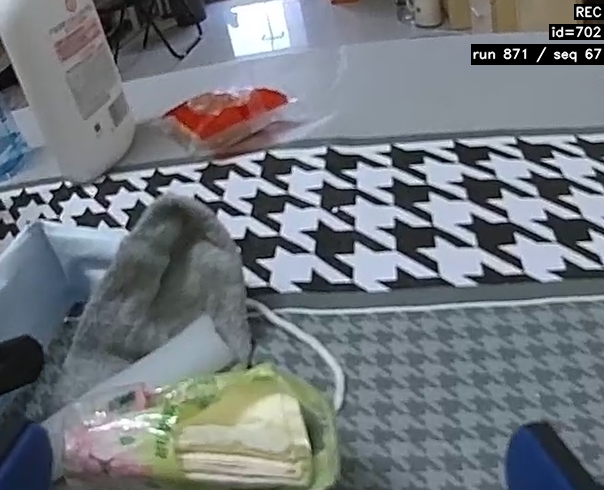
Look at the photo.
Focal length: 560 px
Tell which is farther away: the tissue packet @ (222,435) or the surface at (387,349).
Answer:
surface at (387,349)
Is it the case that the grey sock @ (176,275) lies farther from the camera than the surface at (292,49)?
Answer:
No.
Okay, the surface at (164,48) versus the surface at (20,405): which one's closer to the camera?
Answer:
surface at (20,405)
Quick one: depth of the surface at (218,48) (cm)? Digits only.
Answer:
280.0
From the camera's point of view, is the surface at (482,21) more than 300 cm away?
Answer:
No.
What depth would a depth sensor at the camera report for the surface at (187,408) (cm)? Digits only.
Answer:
14.3
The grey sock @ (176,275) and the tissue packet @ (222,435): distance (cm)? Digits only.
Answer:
7.9
